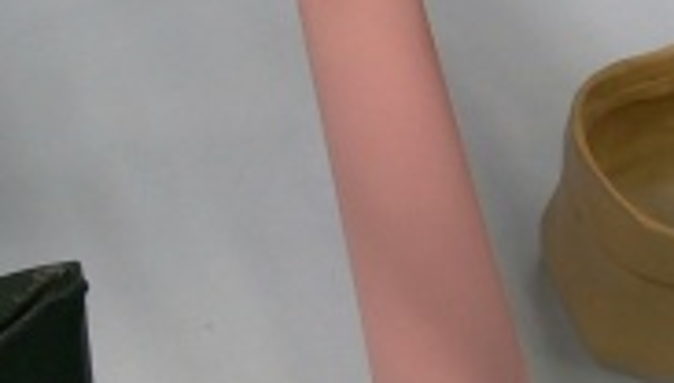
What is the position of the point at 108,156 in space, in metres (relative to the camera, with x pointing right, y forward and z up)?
(-0.085, 0.309, 0.013)

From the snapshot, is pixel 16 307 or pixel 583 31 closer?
pixel 16 307

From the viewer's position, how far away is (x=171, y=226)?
0.939ft

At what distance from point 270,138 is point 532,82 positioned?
10.3cm

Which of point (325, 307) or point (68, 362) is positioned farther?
point (325, 307)

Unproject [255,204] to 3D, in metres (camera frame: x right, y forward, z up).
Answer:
(-0.028, 0.288, -0.005)

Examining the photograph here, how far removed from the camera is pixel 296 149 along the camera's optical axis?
0.991 ft

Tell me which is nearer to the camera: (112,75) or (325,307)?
(325,307)

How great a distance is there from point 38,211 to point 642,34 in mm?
243

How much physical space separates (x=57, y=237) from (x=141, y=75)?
8.0 cm

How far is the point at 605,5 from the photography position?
333 millimetres

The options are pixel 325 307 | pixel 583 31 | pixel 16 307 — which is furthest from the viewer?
pixel 583 31

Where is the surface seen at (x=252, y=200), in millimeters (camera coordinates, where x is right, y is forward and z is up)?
(-29, 289, -4)

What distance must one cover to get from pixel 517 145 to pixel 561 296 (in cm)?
7.4

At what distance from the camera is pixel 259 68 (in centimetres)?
32.9

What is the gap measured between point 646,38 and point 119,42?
21.8 centimetres

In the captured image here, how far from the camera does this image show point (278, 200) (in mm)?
288

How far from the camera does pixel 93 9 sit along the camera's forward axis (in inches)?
14.22

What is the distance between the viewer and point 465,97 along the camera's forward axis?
309mm

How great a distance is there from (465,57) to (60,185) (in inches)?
6.39

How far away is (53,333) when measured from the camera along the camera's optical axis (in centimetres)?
8.2

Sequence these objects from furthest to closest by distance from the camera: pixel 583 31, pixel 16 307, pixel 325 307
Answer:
pixel 583 31
pixel 325 307
pixel 16 307

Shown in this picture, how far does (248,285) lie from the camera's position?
0.880ft
